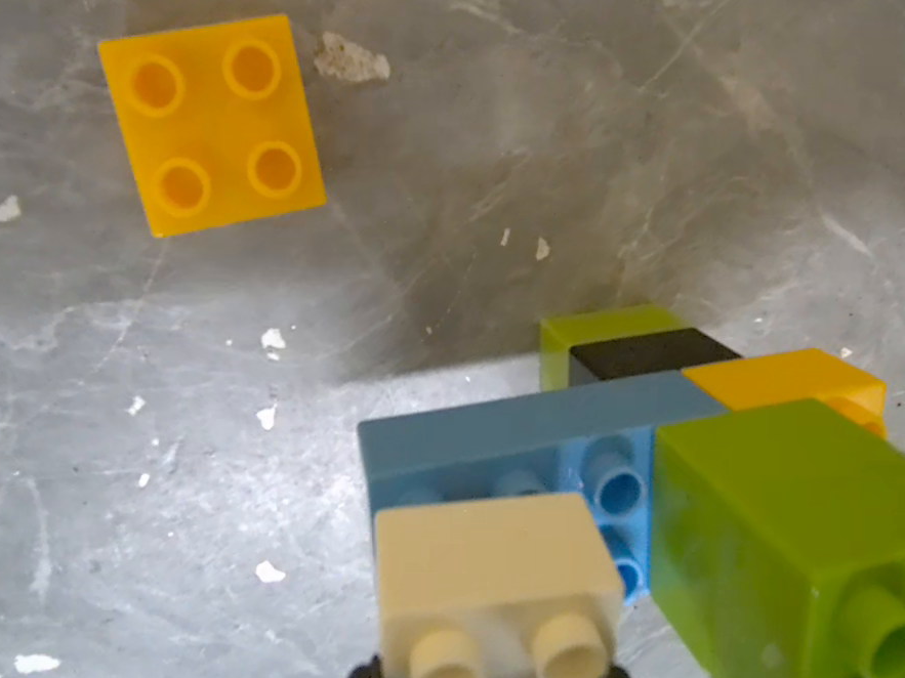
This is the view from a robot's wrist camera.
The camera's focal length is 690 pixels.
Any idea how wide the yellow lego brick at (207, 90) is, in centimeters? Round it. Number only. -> 3
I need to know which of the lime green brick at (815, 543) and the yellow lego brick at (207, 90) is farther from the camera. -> yellow lego brick
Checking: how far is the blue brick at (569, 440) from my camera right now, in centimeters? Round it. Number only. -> 11
